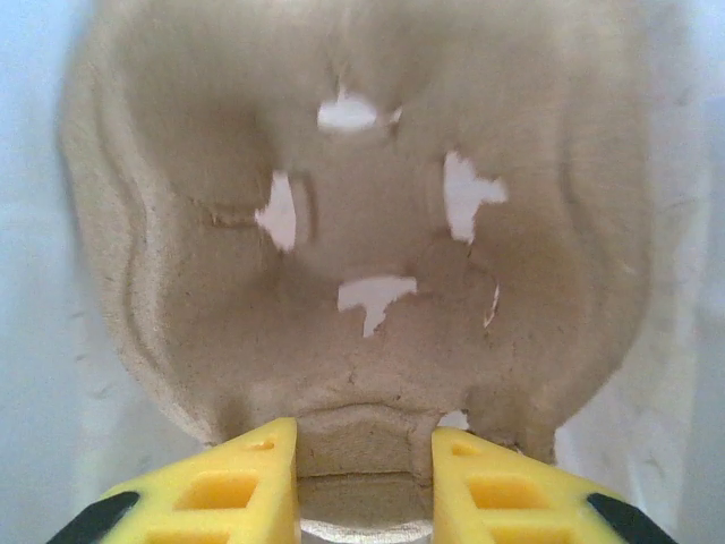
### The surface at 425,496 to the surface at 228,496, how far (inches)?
Somewhere around 1.4 in.

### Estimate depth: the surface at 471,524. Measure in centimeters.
Its depth is about 5.7 cm.

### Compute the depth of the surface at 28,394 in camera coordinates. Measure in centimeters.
It's about 21.6 cm away.

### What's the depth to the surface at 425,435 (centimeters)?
It's about 8.5 cm away.

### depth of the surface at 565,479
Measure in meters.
Depth: 0.067 m.

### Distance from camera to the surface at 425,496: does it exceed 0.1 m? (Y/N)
N.

